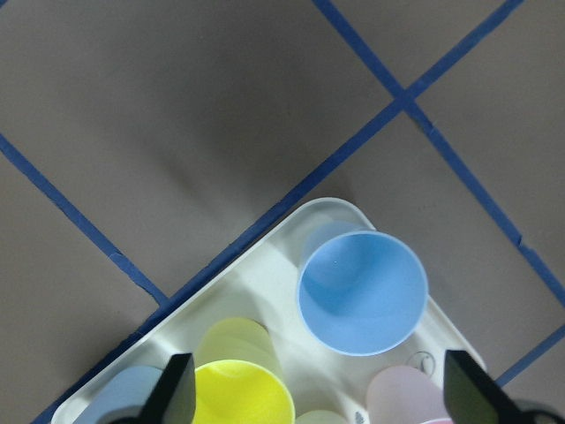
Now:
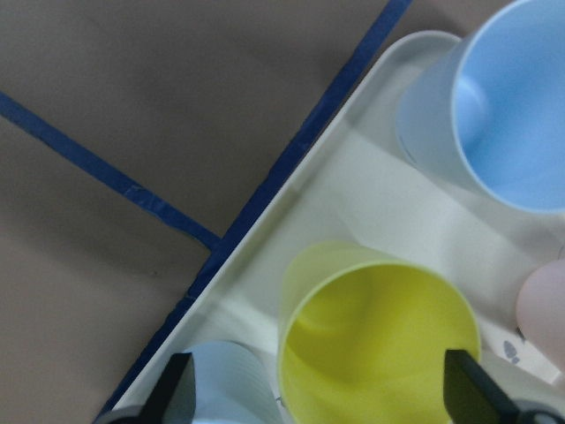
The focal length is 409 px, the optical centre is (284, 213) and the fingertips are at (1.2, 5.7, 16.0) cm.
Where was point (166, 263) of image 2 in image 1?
[127, 307]
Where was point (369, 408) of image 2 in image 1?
out of view
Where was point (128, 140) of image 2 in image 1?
[119, 222]
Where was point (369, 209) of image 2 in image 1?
[274, 302]
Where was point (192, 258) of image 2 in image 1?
[146, 307]
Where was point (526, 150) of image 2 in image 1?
[371, 301]
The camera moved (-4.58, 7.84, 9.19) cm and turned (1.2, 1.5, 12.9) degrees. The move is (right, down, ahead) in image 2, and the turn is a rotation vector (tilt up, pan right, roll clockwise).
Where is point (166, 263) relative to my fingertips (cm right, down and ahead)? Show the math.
In image 1: (127, 307)
Lens distortion: small
With the camera's turn undone = (127, 307) rotated by (-1.2, -1.5, -12.9) degrees = (140, 351)
Disparity in y = 351 - 263 = 88 px
Pixels from centre = 351 - 213 = 138 px
Depth = (focal length * move down - pixels from centre * move ahead) / disparity = (409 * 7.84 - 138 * 9.19) / 88 = (3206.56 - 1268.22) / 88 = 1938.34 / 88 = 22.0 cm
Right of the camera = (x - centre x) * depth / focal length = (166 - 284) * 22.0 / 409 = -6.3 cm
Down from the camera = (y - centre y) * depth / focal length = (263 - 213) * 22.0 / 409 = 2.7 cm
From the fingertips = (right, down, depth) - fingertips = (-6.3, 2.7, 22.0) - (1.2, 5.7, 16.0) = (-7.5, -3.0, 6.0) cm
Is that point where the fingertips would close? no
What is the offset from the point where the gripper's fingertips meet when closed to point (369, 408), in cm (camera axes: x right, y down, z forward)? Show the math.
In image 1: out of view, so can't triangulate
Depth ≈ 17.7 cm
Right of the camera = (x - centre x) * depth / focal length = (369 - 284) * 17.7 / 409 = 3.7 cm
Down from the camera = (y - centre y) * depth / focal length = (408 - 213) * 17.7 / 409 = 8.4 cm
From the fingertips = (right, down, depth) - fingertips = (3.7, 8.4, 17.7) - (1.2, 5.7, 16.0) = (2.5, 2.7, 1.7) cm
Is that point where the fingertips would close? no
